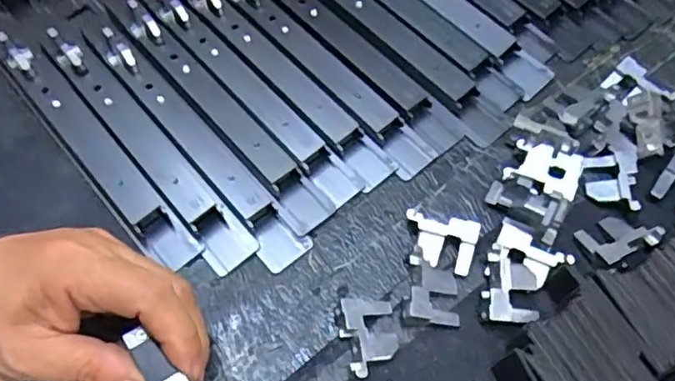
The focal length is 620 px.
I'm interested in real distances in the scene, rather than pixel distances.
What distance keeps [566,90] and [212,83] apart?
0.678ft

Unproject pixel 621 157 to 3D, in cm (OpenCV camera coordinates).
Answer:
(15.1, -1.8, 32.7)

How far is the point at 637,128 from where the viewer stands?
1.108 ft

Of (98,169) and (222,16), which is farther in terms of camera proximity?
(222,16)

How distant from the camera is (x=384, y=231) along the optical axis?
1.045 ft

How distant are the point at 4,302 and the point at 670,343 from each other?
0.276 m

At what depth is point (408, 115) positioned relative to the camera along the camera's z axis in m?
0.341

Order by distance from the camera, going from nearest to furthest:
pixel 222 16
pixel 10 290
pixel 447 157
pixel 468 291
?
pixel 10 290 → pixel 468 291 → pixel 447 157 → pixel 222 16

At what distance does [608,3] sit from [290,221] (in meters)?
0.245

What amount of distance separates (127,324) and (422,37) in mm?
230

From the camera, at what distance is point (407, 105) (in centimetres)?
34.3

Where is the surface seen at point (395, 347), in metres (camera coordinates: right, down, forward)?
(0.027, 0.072, 0.285)

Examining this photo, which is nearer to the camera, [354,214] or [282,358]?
[282,358]

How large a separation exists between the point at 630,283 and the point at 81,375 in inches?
9.42

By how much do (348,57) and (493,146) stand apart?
99mm

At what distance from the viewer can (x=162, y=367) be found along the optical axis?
24.9 cm

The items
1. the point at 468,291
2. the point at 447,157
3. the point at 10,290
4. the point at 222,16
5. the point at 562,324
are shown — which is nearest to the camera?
the point at 10,290

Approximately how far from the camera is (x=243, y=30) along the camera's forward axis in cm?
36.7

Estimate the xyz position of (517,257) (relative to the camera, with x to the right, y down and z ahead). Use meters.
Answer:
(0.087, 0.032, 0.299)

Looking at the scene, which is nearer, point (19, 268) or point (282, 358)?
point (19, 268)

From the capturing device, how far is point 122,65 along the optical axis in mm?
352

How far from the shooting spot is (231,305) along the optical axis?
0.979 feet

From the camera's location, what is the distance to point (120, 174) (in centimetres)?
31.8
